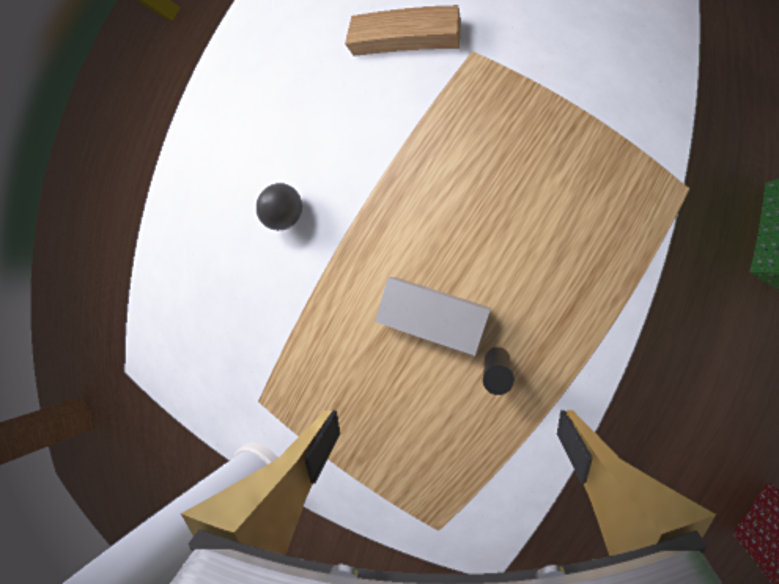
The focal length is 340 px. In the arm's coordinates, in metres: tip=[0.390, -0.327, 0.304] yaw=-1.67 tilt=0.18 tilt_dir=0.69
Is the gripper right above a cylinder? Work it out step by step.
Cylinder: pixel (498, 372)
Going straight down, the gripper lands at: (476, 329)
Gap right in the image ≈ 0.021 m
Gap up in the image ≈ -0.030 m
Image right, in the arm's axes = (cos(yaw), sin(yaw)) = (cos(-1.67), sin(-1.67)) = (-0.099, -0.995)
Image up, in the arm's axes = (-sin(yaw), cos(yaw)) = (0.995, -0.099)
Move = gap right × image right + gap up × image up = 0.021 × (-0.099, -0.995) + (-0.030) × (0.995, -0.099) = (-0.032, -0.018) m
Goal = tip + move = (0.390, -0.327) + (-0.032, -0.018) = (0.358, -0.345) m
Distance to move = √((-0.032)² + (-0.018)²) = 0.037 m
Lined up (within 0.02 m)? 0.037 ≥ 0.02, so no
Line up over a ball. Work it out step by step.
Ball: pixel (279, 206)
Going straight down, the gripper lands at: (476, 329)
Gap right in the image ≈ -0.207 m
Gap up in the image ≈ 0.130 m
Image right, in the arm's axes = (cos(yaw), sin(yaw)) = (cos(-1.67), sin(-1.67)) = (-0.099, -0.995)
Image up, in the arm's axes = (-sin(yaw), cos(yaw)) = (0.995, -0.099)
Move = gap right × image right + gap up × image up = -0.207 × (-0.099, -0.995) + 0.130 × (0.995, -0.099) = (0.150, 0.193) m
Goal = tip + move = (0.390, -0.327) + (0.150, 0.193) = (0.540, -0.134) m
Distance to move = √(0.150² + 0.193²) = 0.244 m
Lined up before the move (within 0.02 m)? 0.244 ≥ 0.02, so no
